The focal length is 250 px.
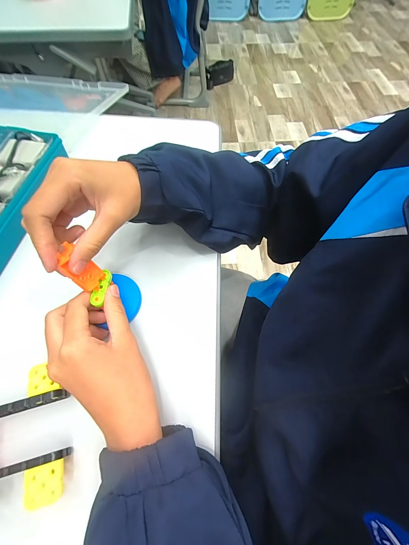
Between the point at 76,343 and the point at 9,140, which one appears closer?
the point at 76,343

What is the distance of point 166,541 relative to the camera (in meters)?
0.149

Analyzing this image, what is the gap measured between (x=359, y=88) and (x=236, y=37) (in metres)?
0.992

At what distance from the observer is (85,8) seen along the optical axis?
0.751 meters

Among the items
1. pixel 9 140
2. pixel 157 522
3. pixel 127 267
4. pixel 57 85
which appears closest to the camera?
pixel 157 522

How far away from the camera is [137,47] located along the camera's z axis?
121.1 cm

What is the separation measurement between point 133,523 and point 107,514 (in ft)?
0.072

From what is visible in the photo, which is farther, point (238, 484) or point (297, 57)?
point (297, 57)

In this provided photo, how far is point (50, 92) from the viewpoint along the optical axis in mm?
555

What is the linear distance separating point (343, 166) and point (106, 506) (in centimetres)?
35.0

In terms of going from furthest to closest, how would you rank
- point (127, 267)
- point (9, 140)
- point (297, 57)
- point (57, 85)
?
point (297, 57), point (57, 85), point (9, 140), point (127, 267)

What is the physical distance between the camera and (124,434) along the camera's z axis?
0.597ft

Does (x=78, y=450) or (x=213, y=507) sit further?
(x=78, y=450)

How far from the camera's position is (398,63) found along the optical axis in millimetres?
1855

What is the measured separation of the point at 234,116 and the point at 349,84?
33.07 inches

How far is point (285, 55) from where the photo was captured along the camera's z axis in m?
1.841

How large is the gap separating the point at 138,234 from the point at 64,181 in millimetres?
135

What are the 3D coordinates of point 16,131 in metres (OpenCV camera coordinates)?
(-0.258, -0.193, 0.343)

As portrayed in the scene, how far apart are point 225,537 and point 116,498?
0.075 metres

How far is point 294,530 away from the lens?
24.6 centimetres

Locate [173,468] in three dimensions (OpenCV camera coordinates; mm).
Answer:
(-21, 133, 169)

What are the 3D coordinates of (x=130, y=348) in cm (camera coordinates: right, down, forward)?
(-6.2, 6.4, 20.9)

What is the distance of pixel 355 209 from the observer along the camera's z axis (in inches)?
9.19
